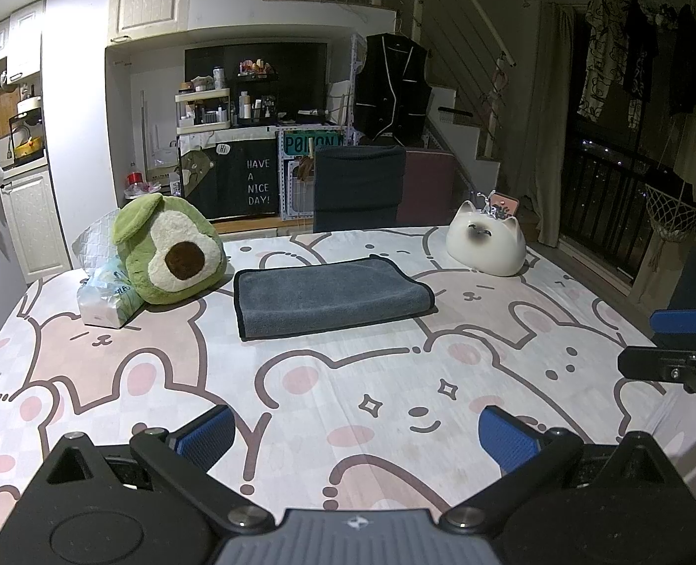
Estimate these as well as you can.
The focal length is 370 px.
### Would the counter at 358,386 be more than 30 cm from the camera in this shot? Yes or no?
Yes.

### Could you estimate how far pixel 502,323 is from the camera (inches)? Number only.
22.2

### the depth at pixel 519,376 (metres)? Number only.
0.455

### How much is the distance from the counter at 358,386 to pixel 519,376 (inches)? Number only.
8.8

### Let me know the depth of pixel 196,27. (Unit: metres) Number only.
1.547

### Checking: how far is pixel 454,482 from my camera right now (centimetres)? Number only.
31.6

